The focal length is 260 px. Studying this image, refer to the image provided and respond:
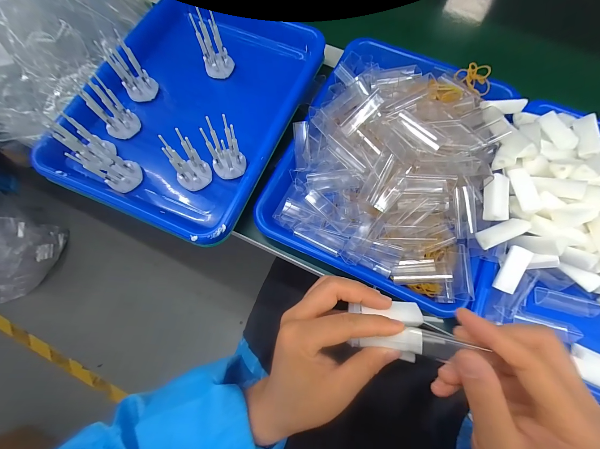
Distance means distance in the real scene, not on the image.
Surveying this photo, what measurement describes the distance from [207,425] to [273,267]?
0.327 meters

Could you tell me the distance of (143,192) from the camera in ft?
1.023

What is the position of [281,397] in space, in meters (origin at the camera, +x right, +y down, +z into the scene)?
(-0.013, 0.124, 0.186)

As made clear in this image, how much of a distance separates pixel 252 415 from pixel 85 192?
289 millimetres

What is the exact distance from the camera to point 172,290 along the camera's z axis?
3.423ft

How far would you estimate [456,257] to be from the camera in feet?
0.892

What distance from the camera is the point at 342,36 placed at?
862mm

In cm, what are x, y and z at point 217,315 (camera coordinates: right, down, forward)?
(-36.6, 40.4, 115.5)

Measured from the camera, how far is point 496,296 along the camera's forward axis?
0.264 m

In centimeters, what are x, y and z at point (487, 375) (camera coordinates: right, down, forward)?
(11.6, 9.4, 16.1)

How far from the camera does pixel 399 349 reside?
19.5 cm

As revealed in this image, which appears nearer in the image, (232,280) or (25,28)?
(25,28)

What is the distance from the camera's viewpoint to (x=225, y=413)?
20.0 cm

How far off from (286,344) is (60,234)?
1.301 metres

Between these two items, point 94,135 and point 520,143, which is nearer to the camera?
point 520,143

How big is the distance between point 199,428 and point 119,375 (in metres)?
1.008

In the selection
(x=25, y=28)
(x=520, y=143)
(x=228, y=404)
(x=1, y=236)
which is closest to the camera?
(x=228, y=404)

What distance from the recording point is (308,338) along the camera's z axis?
0.178m

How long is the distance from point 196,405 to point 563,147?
0.435 m

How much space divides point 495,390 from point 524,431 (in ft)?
0.079

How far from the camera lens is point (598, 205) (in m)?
0.244

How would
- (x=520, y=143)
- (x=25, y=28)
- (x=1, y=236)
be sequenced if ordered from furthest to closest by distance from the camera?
(x=1, y=236)
(x=25, y=28)
(x=520, y=143)

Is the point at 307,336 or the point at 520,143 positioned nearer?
the point at 307,336
